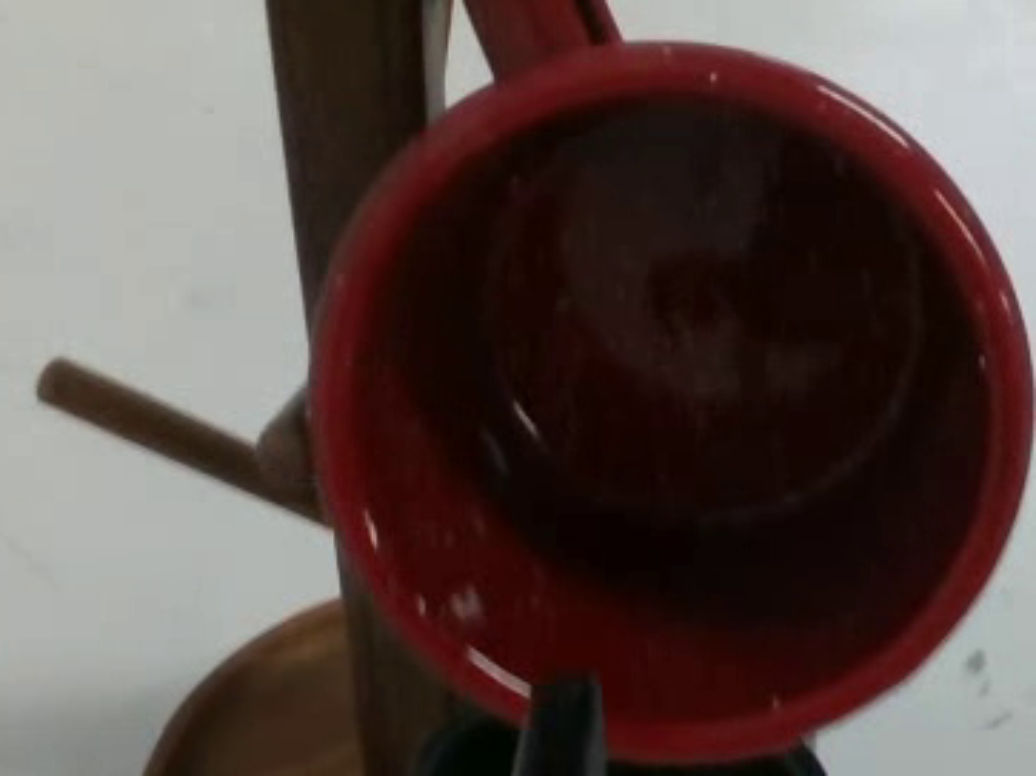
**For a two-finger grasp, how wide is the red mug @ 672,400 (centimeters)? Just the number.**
9.7

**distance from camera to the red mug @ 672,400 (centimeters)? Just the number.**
31.3

